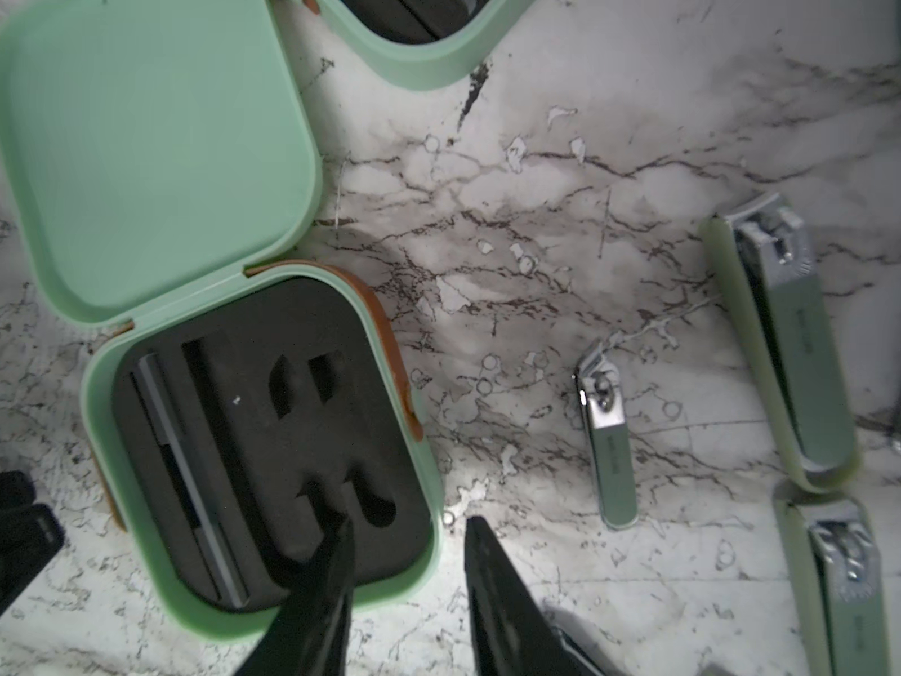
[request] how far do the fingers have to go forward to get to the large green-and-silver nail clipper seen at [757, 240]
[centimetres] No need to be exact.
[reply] 4 centimetres
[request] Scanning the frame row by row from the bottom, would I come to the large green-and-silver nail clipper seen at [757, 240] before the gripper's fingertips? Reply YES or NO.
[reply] NO
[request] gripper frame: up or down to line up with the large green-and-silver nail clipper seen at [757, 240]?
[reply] up
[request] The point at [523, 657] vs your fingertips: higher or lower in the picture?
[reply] lower
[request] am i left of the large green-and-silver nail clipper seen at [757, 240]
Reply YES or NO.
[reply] YES
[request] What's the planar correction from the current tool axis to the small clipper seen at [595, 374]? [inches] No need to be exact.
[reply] right 2 inches and up 1 inch
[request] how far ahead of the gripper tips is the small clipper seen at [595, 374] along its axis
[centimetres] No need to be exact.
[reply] 4 centimetres
